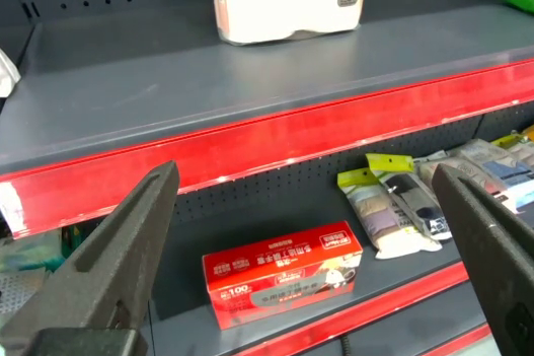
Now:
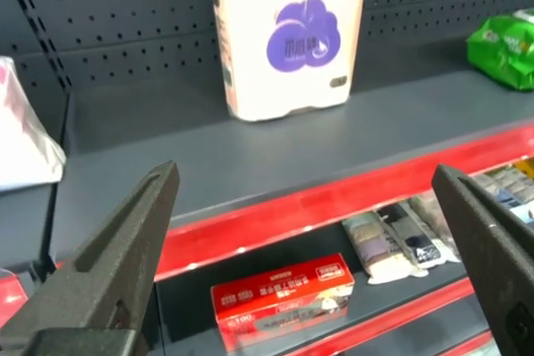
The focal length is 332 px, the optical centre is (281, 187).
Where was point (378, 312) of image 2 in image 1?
[387, 289]
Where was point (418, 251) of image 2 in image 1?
[431, 222]
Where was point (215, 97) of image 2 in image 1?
[204, 25]
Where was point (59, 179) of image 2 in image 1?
[7, 94]
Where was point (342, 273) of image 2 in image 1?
[349, 241]
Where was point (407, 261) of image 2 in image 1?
[419, 234]
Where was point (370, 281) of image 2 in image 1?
[378, 256]
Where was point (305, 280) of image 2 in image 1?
[307, 248]
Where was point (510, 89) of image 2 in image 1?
out of view
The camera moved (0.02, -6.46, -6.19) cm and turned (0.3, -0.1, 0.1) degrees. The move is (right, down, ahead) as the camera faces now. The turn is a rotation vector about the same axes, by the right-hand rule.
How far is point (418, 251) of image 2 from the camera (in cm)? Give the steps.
Match in image 1: (431, 222)
Lens distortion: small
With the camera's turn undone = (431, 222) rotated by (-0.3, 0.1, -0.1) degrees = (432, 224)
Disparity in y = 224 - 251 = -27 px
Pixels from centre = 224 - 187 = 37 px
Depth = (focal length * move down - pixels from centre * move ahead) / disparity = (332 * (-6.46) - 37 * (-6.19)) / (-27) = (-2144.72 - (-229.03)) / (-27) = -1915.69 / (-27) = 71.0 cm
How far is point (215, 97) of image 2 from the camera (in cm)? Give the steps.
Match in image 1: (204, 25)
Lens distortion: small
With the camera's turn undone = (204, 25) rotated by (-0.3, 0.1, -0.1) degrees = (205, 27)
Disparity in y = 27 - 97 = -70 px
Pixels from centre = 27 - 187 = -160 px
Depth = (focal length * move down - pixels from centre * move ahead) / disparity = (332 * (-6.46) - (-160) * (-6.19)) / (-70) = (-2144.72 - 990.4) / (-70) = -3135.12 / (-70) = 44.8 cm
